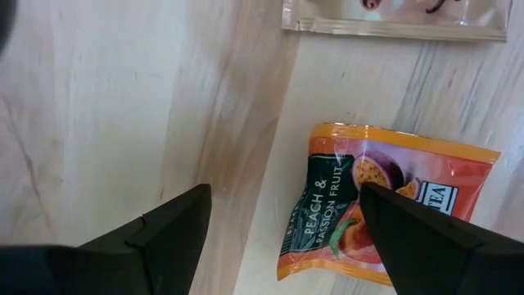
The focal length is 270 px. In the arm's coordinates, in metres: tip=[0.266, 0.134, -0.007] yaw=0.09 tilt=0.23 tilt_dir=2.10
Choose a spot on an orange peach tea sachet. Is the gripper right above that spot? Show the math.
Orange peach tea sachet: pixel (434, 170)
Spot straight below the gripper: (288, 196)
Error right in the picture ≈ 0.053 m
Error up in the picture ≈ 0.013 m
Picture right, in the arm's axes = (cos(yaw), sin(yaw)) = (cos(0.09), sin(0.09)) = (0.996, 0.090)
Picture up, in the arm's axes = (-sin(yaw), cos(yaw)) = (-0.090, 0.996)
Move = error right × picture right + error up × picture up = 0.053 × (0.996, 0.090) + 0.013 × (-0.090, 0.996) = (0.052, 0.018) m
Goal = tip + move = (0.266, 0.134) + (0.052, 0.018) = (0.318, 0.152) m
Distance to move = √(0.052² + 0.018²) = 0.055 m
Lined up (within 0.02 m)? 0.055 ≥ 0.02, so no
